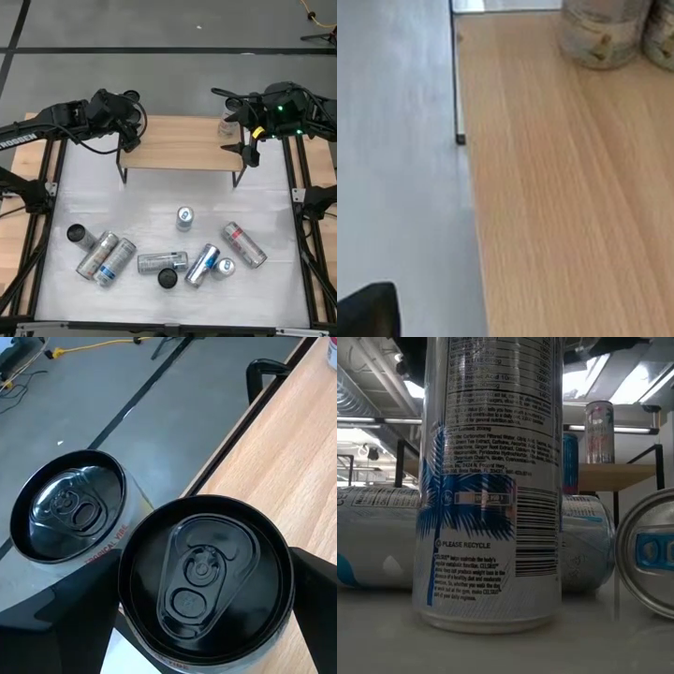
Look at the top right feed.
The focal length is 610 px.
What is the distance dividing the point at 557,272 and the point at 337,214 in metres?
0.249

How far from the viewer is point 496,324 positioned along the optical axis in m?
0.313

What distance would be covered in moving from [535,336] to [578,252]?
0.182 ft

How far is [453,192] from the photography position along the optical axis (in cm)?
53.2

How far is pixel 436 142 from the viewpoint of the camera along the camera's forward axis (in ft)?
1.842

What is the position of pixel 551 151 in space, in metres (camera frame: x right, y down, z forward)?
(0.030, -0.010, 0.378)

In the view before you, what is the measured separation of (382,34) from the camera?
2.087 feet

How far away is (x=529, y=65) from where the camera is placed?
1.368 ft

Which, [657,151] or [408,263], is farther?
[408,263]

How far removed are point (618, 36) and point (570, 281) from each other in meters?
0.162

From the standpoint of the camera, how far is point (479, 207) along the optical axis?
354mm

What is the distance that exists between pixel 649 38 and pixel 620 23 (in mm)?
38

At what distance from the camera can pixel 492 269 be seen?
331 mm

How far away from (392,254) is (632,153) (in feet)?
0.729

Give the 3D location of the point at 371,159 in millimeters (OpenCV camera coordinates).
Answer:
(-118, -7, 548)

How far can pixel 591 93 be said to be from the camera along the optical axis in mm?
405

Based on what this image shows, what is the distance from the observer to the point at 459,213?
1.706ft

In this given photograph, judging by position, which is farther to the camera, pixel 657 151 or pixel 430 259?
pixel 430 259

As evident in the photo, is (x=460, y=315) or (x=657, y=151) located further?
(x=460, y=315)

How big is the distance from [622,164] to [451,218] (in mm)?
191

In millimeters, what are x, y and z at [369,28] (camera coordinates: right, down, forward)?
(-137, -141, 639)
